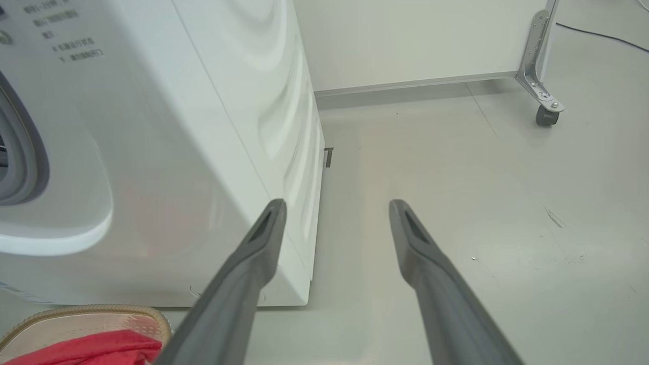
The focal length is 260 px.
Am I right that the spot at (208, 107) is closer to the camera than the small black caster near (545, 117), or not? Yes
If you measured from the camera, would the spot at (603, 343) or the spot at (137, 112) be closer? The spot at (137, 112)
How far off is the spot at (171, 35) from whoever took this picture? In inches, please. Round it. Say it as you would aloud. Seven inches
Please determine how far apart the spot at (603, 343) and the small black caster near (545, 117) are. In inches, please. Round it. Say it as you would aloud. Twenty-one inches
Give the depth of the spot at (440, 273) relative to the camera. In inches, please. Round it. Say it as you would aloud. Three inches
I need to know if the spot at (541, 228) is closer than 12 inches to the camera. No
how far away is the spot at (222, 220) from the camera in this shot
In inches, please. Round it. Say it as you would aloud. Ten inches
